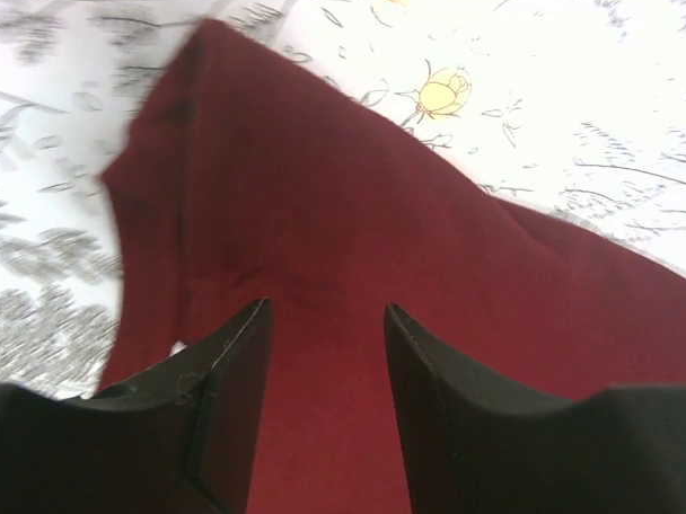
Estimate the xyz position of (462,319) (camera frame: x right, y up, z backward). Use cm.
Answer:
(5.3, -2.8, -20.0)

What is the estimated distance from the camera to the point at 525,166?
174mm

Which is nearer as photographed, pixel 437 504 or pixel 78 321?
pixel 437 504

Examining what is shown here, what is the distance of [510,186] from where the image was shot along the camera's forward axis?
0.177m

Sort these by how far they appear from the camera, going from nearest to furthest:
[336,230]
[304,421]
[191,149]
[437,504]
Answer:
[437,504], [191,149], [336,230], [304,421]

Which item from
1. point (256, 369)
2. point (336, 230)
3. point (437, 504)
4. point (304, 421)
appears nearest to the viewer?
point (437, 504)

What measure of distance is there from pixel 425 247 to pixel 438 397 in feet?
0.351

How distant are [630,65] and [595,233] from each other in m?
0.066

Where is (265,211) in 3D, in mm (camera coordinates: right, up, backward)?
(-29, 17, -164)

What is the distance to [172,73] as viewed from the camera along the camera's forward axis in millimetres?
141

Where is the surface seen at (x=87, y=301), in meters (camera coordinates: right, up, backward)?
(-0.104, -0.018, -0.175)

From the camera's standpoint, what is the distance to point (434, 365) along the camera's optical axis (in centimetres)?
9.0

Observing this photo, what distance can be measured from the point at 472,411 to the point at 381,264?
0.122 meters

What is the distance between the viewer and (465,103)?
16.0cm

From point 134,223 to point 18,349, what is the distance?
0.082m

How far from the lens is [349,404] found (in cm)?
21.5

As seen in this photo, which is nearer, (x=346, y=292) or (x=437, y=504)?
(x=437, y=504)

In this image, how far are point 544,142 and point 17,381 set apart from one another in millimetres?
242

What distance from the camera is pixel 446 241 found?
0.180 meters

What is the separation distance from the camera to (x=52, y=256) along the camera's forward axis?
0.540ft

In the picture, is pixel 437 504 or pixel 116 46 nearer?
pixel 437 504

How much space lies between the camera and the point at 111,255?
0.168 meters

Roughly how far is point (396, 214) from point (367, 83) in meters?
0.048
